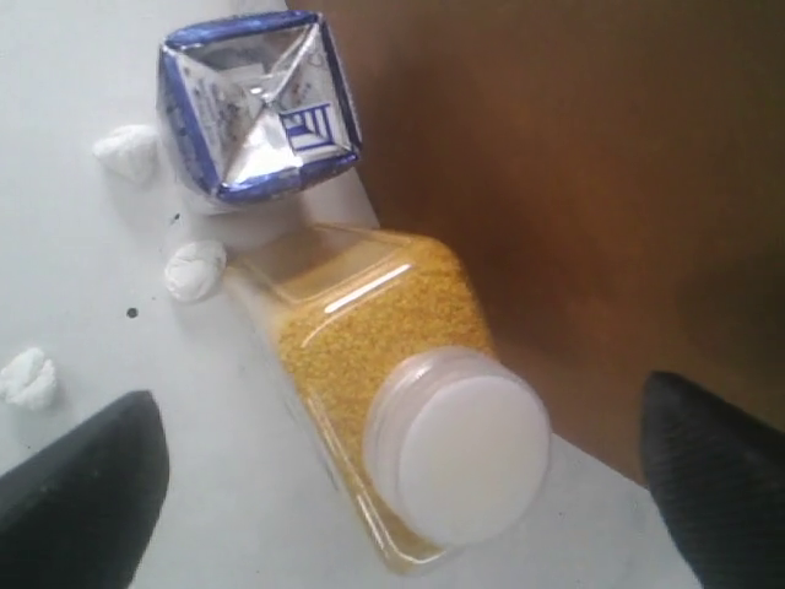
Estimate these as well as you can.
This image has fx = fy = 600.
Q1. Which thirds line would the white fluffy crumb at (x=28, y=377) have to cross the centre of the frame to reach: left or right?
A1. right

Q2. Suppose each object is pasted where the other one was. Is the yellow bottle at (x=434, y=435) now to the right or left of the white fluffy crumb?
A2. left

Q3. If the camera focused exactly on the yellow bottle at (x=434, y=435), would the white fluffy crumb be blurred because it lies in front of the focus or behind the focus?
A3. behind the focus

